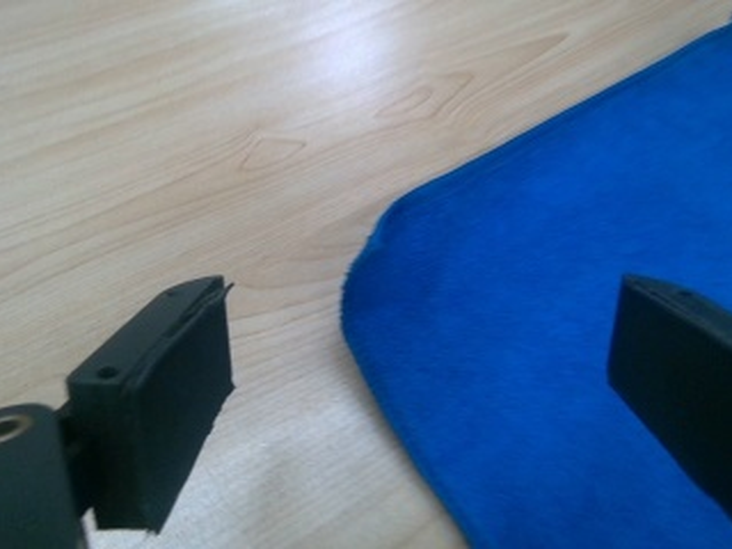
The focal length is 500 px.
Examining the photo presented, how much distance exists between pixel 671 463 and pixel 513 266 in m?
0.085

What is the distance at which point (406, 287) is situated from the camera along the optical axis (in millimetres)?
184

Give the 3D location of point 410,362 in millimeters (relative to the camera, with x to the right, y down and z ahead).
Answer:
(15, 30, 171)

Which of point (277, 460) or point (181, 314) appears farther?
point (277, 460)

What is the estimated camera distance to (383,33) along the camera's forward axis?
0.267m

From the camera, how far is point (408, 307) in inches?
7.12

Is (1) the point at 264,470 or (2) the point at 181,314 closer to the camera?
(2) the point at 181,314

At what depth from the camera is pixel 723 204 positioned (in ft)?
0.727

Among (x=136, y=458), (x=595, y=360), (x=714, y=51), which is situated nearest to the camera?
(x=136, y=458)

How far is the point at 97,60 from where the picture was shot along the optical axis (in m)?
0.238

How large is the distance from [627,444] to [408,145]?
5.83 inches

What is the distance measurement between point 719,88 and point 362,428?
26.0 centimetres

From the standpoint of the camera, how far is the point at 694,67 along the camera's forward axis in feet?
0.875

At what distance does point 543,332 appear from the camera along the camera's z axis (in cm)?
18.2

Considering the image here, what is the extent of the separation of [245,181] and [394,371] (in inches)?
3.99

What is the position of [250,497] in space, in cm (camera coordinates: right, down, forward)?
(-3.5, 6.7, 14.8)

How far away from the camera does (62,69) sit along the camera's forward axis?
0.233m

